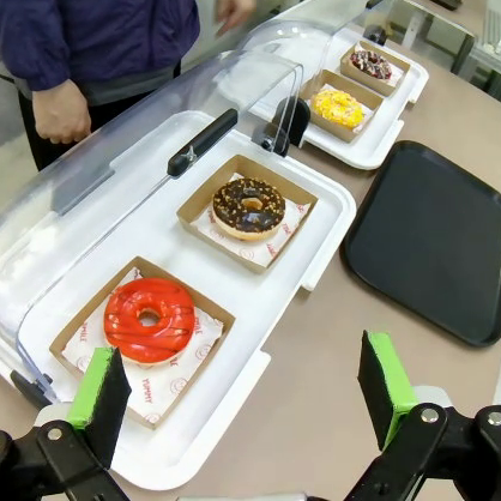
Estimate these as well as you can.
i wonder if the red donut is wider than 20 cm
No
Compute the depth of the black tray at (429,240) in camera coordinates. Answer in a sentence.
That's 58.6 cm.
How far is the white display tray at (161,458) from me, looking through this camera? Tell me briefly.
About 36.6 cm from the camera.
